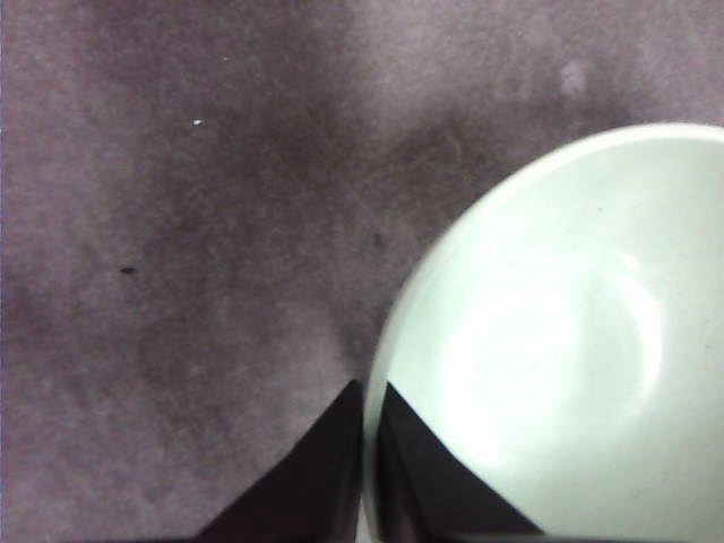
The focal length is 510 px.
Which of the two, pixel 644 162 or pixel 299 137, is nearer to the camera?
pixel 644 162

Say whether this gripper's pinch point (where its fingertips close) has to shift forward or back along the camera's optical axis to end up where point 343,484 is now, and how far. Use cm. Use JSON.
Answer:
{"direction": "back", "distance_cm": 3.7}

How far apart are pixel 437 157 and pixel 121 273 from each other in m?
0.102

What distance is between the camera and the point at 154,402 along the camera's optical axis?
0.497 ft

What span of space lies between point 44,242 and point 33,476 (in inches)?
2.63

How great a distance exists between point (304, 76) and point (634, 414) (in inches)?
5.92

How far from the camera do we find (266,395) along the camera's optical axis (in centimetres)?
15.7

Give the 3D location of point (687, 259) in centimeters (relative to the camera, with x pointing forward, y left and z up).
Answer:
(15.9, -9.7, 0.4)

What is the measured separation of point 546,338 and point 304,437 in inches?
4.06

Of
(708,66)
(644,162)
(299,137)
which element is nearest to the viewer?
(644,162)

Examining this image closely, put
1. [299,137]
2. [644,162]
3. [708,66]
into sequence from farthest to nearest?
[708,66], [299,137], [644,162]

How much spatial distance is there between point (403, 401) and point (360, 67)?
10.5 centimetres

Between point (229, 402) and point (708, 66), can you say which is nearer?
point (229, 402)

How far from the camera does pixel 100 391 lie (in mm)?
149

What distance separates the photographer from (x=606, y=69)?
17.4 centimetres

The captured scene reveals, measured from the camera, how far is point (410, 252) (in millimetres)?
164

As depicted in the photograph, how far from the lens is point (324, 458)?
0.086 m

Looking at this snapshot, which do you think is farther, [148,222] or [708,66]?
[708,66]

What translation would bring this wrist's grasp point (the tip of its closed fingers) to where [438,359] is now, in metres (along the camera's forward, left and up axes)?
(0.036, -0.020, 0.003)

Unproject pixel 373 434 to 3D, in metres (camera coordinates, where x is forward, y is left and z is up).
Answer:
(0.107, -0.001, -0.034)

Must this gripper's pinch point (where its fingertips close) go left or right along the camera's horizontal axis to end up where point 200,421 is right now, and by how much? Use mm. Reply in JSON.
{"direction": "left", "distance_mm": 52}

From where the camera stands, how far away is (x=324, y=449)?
0.089m

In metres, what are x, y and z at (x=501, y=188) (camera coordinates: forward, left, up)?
(0.123, -0.031, 0.020)

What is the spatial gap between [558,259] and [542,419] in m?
0.052

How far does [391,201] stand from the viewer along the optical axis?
0.163 metres

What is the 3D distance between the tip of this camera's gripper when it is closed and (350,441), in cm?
3.1

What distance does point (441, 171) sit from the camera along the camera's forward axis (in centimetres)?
16.5
